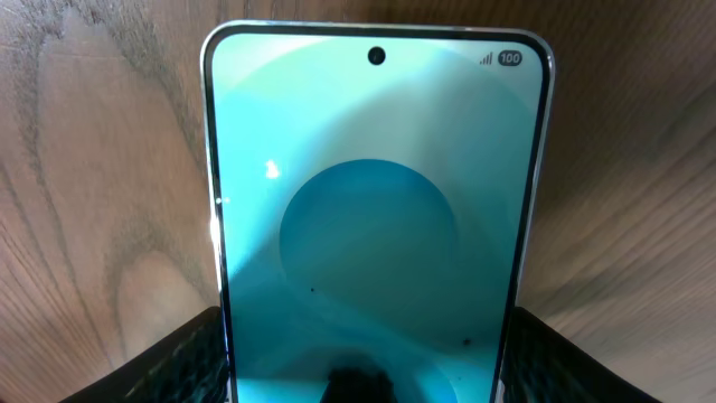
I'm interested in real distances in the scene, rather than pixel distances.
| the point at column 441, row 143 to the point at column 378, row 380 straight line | 6.1 cm |
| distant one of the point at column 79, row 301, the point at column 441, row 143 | the point at column 79, row 301 |
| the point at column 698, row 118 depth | 14.2 cm |
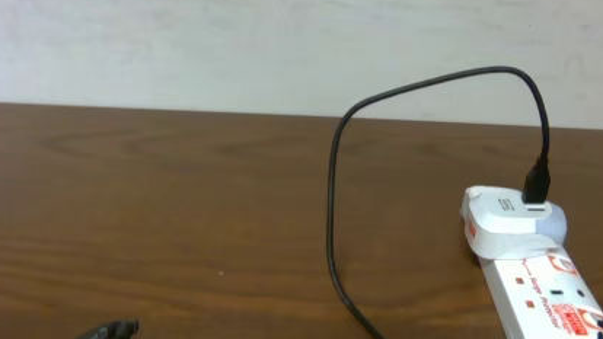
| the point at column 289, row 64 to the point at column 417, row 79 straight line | 16.1 cm |
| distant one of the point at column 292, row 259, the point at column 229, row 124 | the point at column 229, row 124 |
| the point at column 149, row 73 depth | 62.3 cm |
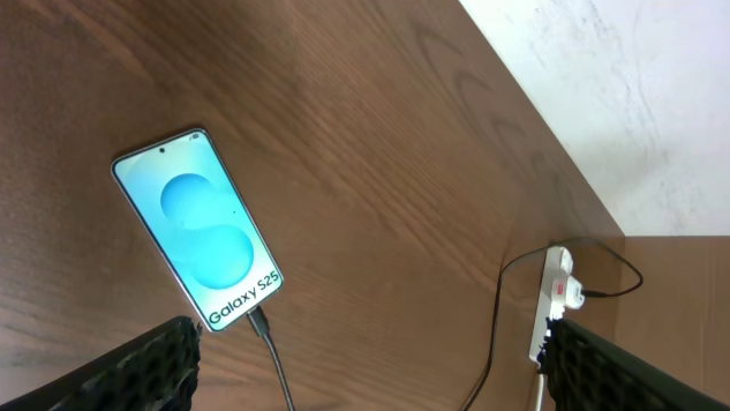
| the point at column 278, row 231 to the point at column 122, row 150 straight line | 13.1 cm |
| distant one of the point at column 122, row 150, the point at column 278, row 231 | the point at column 278, row 231 |
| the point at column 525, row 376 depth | 61.9 cm |
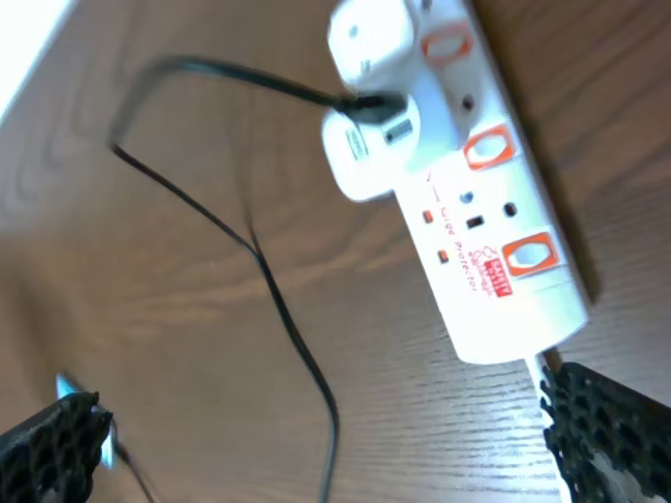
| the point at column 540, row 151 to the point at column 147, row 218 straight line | 35.4 cm |
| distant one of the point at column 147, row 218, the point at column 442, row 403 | the point at column 147, row 218 |
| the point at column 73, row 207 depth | 52.5 cm |
